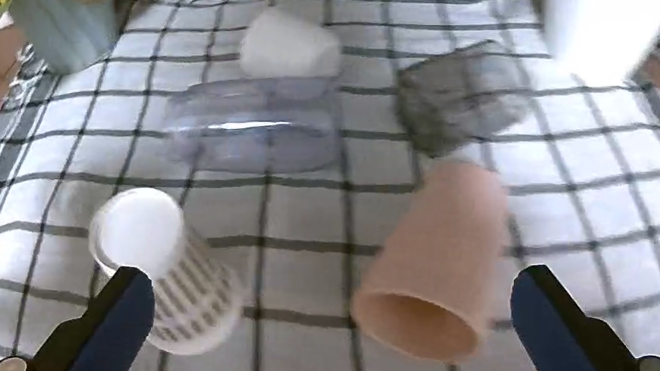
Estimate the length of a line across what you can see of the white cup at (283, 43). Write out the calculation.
Real size ~ 8.2 cm
Edge pixels: (240, 43), (340, 43)
Apparent size = 340 - 240 = 100 px
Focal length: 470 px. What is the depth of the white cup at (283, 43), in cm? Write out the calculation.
Distance from the camera = focal length * real size / apparent size = 470 * 8.2 / 100 = 38.5 cm
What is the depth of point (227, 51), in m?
0.454
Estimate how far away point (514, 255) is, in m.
0.293
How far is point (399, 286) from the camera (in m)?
0.214
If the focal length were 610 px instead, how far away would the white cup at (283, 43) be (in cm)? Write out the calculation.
Distance from the camera = focal length * real size / apparent size = 610 * 8.2 / 100 = 50.0 cm
